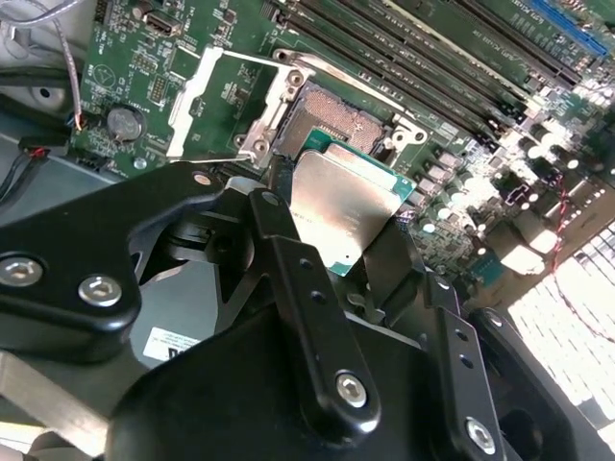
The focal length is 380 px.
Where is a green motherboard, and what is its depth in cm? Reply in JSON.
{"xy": [440, 90], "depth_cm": 21.4}
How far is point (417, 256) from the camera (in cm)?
13.4
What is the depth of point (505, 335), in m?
0.11
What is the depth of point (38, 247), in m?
0.06
